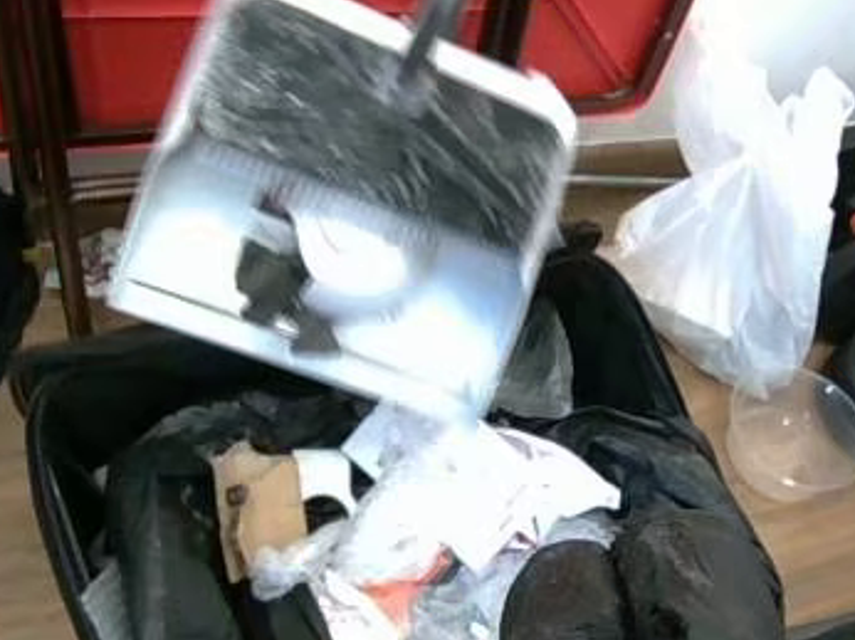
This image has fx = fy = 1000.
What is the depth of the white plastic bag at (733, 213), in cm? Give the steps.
True size: about 31.7 cm
Edges: (693, 361), (768, 90)
Size in pixels = sqrt((768 - 693)^2 + (361 - 90)^2) = 281 px
Distance = focal length * true size / size in pixels = 1000 * 31.7 / 281 = 112.8 cm
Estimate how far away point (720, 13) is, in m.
1.183
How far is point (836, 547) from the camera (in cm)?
113.4
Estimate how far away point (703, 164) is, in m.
1.155
